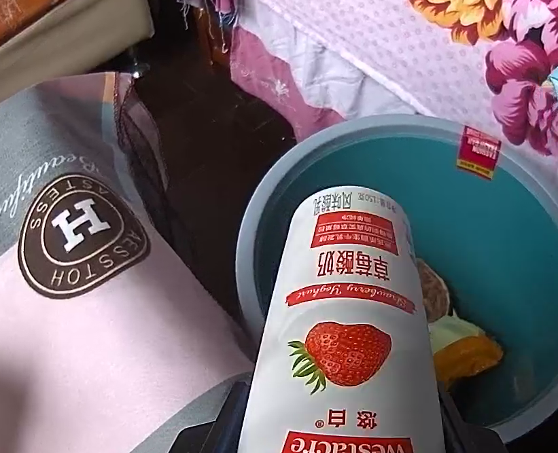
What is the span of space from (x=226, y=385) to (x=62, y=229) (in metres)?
0.119

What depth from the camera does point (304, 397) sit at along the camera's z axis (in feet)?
0.258

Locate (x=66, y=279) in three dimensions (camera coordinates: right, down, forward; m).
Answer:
(-0.103, 0.022, 0.182)

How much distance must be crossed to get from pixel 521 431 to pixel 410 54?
1.066 feet

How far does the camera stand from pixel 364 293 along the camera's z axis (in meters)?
0.098

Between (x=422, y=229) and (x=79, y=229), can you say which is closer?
(x=79, y=229)

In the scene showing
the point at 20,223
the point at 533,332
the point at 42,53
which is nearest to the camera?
the point at 20,223

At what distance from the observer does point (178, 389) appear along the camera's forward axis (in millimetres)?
152

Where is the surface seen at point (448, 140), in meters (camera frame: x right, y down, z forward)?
(0.128, -0.069, 0.299)

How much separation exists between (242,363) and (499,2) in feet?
1.021

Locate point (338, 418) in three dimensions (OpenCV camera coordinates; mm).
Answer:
(11, 37, 73)

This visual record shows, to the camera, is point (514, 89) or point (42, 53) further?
point (42, 53)

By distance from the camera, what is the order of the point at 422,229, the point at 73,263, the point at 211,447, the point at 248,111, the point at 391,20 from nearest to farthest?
the point at 211,447, the point at 73,263, the point at 391,20, the point at 422,229, the point at 248,111

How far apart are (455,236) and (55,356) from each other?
13.34 inches

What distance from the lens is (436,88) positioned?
1.164 ft

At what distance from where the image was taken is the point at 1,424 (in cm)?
14.7

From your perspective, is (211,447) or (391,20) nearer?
(211,447)

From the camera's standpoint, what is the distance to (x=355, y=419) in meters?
0.073

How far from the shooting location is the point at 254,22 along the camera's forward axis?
0.526 meters

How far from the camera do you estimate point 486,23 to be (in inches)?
10.87

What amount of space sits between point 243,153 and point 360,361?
84.3 cm

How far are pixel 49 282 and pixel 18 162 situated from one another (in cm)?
10.2

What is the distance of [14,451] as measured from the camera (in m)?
0.139
